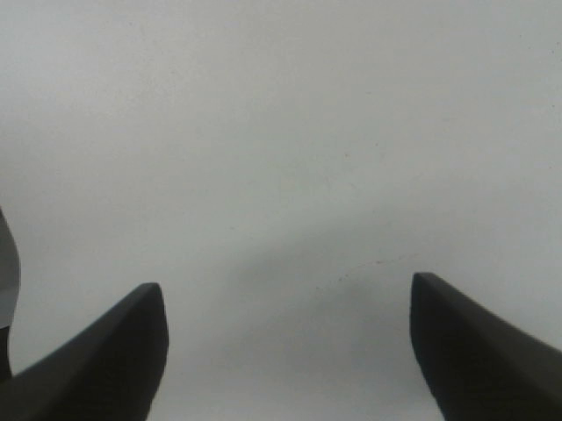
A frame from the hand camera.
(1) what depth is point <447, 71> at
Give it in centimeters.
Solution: Point <447, 71> sits about 20.9 centimeters away.
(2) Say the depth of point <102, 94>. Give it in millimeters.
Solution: Approximately 194 millimeters.
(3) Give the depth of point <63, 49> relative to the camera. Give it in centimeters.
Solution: Looks like 19.0 centimeters.
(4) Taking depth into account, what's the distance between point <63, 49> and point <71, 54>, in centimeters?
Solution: Close to 0.4 centimeters.
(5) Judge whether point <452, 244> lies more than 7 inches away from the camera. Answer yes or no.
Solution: Yes
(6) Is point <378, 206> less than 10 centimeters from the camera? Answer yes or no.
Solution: No
